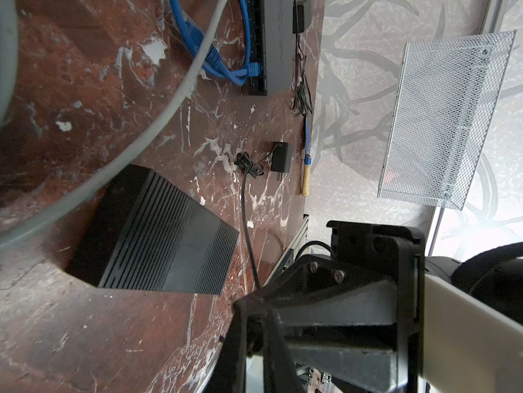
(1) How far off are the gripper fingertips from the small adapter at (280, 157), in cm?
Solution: It measures 31.2 cm.
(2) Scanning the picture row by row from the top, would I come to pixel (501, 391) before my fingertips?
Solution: No.
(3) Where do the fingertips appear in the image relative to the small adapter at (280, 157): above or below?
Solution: The fingertips appear below the small adapter at (280, 157) in the image.
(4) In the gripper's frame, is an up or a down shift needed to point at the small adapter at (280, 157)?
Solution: You'd move down.
